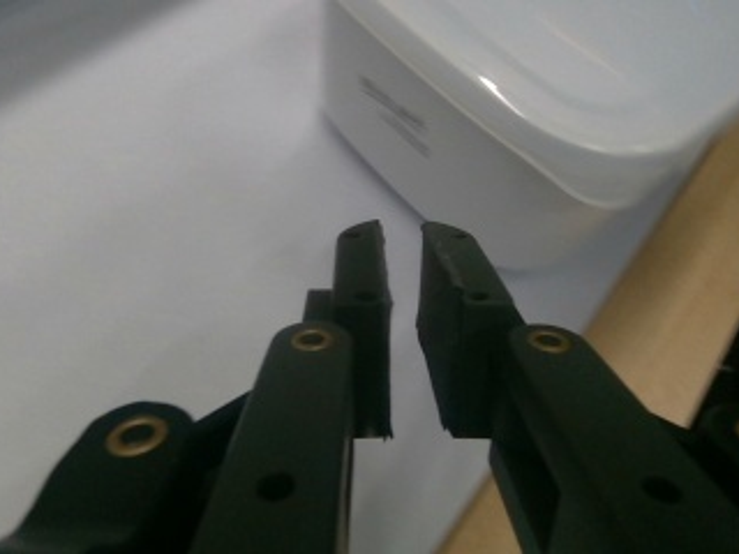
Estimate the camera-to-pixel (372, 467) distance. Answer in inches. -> 5.0 in.
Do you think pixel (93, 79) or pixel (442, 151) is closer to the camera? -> Pixel (442, 151).
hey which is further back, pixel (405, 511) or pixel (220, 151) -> Pixel (220, 151).
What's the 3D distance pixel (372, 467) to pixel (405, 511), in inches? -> 0.5 in.
